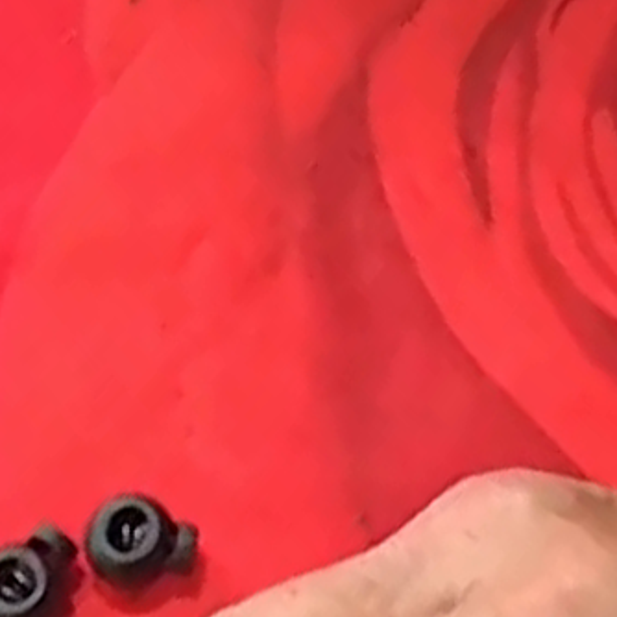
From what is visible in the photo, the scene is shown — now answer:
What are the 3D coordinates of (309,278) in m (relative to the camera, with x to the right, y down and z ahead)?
(0.000, -0.006, 0.274)

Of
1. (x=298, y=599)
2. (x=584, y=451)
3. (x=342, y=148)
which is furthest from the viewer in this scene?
(x=342, y=148)

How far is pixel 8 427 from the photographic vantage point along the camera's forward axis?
0.256 meters

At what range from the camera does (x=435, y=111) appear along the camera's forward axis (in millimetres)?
291

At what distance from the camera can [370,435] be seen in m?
0.257

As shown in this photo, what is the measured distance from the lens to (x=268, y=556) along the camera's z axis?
0.802 ft

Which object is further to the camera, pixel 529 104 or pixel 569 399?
pixel 529 104

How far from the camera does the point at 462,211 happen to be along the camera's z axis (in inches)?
11.10

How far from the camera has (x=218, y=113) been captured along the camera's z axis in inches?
11.40

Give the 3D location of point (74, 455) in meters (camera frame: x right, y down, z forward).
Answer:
(-0.043, 0.027, 0.253)

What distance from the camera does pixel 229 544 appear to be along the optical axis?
0.805 feet

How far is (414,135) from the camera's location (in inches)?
11.33

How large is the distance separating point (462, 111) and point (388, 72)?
19 mm

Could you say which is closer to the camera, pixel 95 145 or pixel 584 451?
pixel 584 451

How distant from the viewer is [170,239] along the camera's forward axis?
0.910 feet

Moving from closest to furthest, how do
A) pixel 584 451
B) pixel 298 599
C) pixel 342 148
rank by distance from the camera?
pixel 298 599 < pixel 584 451 < pixel 342 148

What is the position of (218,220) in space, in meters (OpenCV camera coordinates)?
(-0.019, -0.018, 0.279)

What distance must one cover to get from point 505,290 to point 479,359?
0.056 ft

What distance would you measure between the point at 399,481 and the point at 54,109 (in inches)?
4.34

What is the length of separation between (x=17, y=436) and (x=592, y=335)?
0.114 meters

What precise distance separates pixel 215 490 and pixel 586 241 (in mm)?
93

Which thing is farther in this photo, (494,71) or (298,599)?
(494,71)

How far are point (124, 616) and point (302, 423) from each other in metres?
0.047
